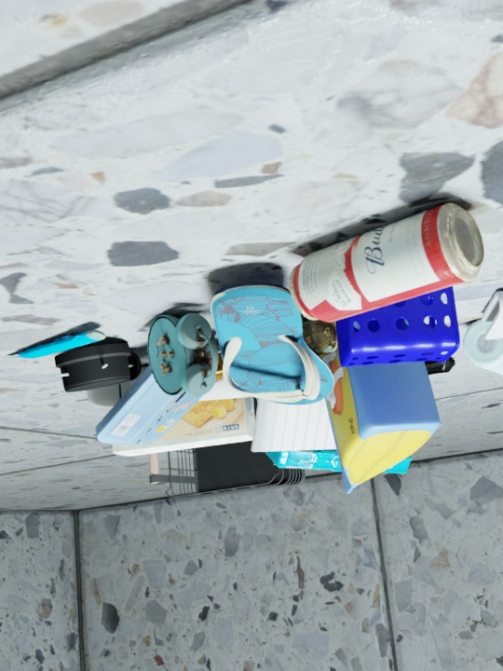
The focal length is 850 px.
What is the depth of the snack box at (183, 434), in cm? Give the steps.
Opposite edges: (113, 446), (254, 427)
True size parallel to the image plane ≈ 20.9 cm
Size in pixels = √((254 - 113)² + (446 - 427)²) = 142 px
Distance = focal length · true size / size in pixels = 850 · 20.9 / 142 = 125.1 cm
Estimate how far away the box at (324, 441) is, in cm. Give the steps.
Opposite edges: (254, 450), (409, 457)
True size parallel to the image plane ≈ 24.0 cm
Size in pixels = √((409 - 254)² + (457 - 450)²) = 155 px
Distance = focal length · true size / size in pixels = 850 · 24.0 / 155 = 131.6 cm
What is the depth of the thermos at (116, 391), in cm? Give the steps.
Opposite edges: (86, 397), (231, 385)
True size parallel to the image plane ≈ 20.0 cm
Size in pixels = √((231 - 86)² + (397 - 385)²) = 145 px
Distance = focal length · true size / size in pixels = 850 · 20.0 / 145 = 117.2 cm
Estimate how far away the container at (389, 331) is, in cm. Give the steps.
Opposite edges: (337, 340), (458, 323)
True size parallel to the image plane ≈ 12.9 cm
Size in pixels = √((458 - 337)² + (340 - 323)²) = 122 px
Distance = focal length · true size / size in pixels = 850 · 12.9 / 122 = 89.9 cm
